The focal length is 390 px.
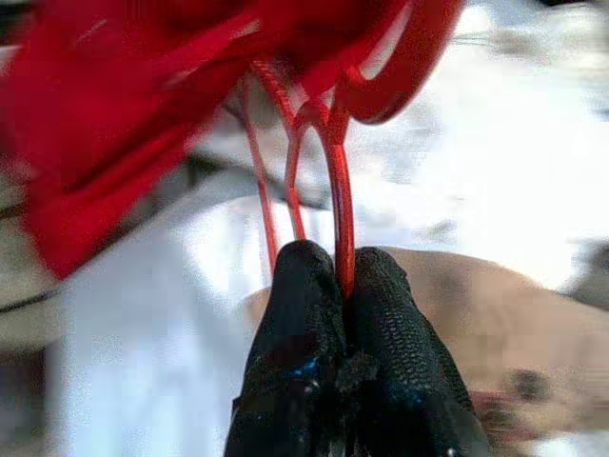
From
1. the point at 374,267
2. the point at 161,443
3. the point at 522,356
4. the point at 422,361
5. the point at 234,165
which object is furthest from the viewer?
the point at 234,165

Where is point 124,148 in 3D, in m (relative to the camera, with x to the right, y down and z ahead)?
(-0.097, -0.043, 0.208)

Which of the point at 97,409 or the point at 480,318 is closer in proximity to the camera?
the point at 480,318

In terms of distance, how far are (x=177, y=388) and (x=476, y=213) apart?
0.566 feet

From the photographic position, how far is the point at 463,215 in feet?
0.617

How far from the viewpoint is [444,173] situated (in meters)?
0.213

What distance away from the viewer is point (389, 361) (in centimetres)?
6.0

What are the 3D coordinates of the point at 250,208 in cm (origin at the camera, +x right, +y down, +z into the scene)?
(-2.7, -1.0, 20.2)

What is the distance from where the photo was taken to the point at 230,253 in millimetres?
197

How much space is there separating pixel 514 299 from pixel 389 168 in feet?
0.307

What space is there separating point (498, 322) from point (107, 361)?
0.185 metres

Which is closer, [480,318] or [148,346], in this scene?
[480,318]

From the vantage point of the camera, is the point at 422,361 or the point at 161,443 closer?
the point at 422,361

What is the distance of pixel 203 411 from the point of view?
189 millimetres

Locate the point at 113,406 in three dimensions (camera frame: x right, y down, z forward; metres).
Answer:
(-0.092, 0.086, 0.187)

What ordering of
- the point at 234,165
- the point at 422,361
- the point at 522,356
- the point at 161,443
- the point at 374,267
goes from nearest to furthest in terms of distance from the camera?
the point at 422,361
the point at 374,267
the point at 522,356
the point at 161,443
the point at 234,165

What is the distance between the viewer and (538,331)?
0.135 meters

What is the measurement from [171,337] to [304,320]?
165 millimetres

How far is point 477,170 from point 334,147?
0.533 feet

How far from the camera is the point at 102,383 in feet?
0.633

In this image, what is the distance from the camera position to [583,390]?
121 millimetres

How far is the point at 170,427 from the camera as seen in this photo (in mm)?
184
